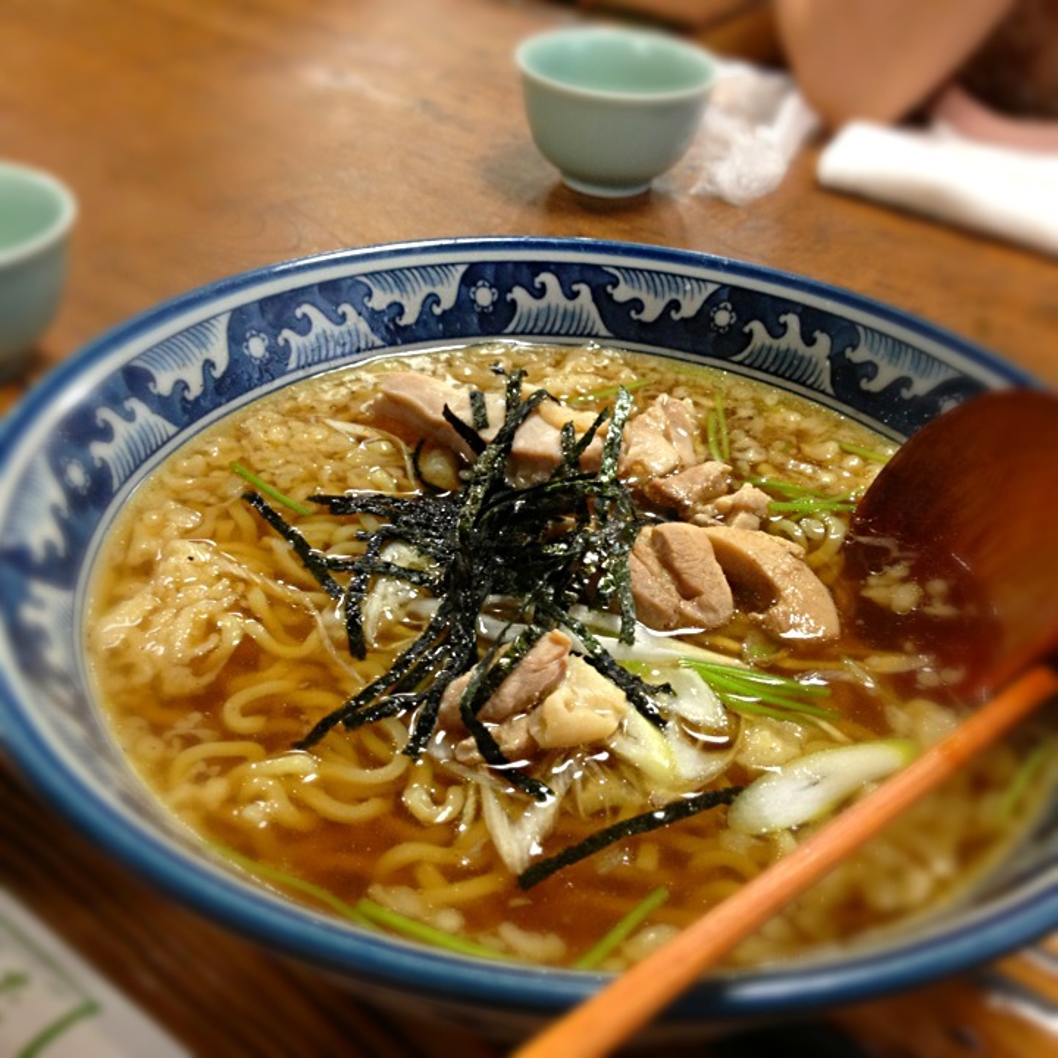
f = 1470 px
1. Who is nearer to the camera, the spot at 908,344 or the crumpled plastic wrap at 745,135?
the spot at 908,344
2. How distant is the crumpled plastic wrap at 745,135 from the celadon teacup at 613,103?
approx. 111 mm
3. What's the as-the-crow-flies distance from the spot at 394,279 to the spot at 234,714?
approx. 182 mm
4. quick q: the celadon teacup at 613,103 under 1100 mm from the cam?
yes
